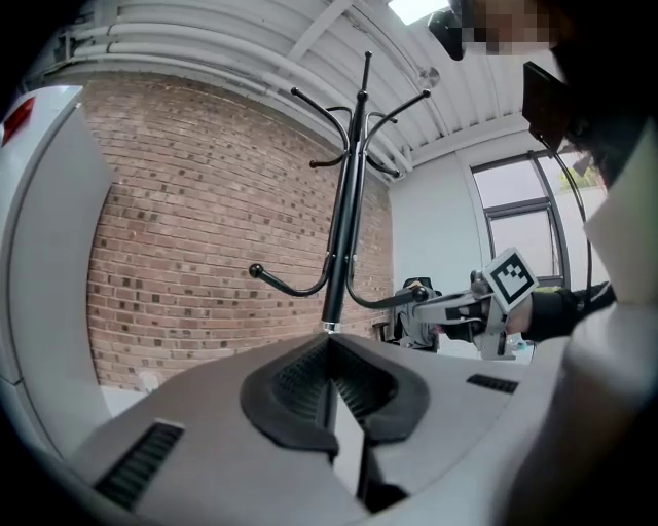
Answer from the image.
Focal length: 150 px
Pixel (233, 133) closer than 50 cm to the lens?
no

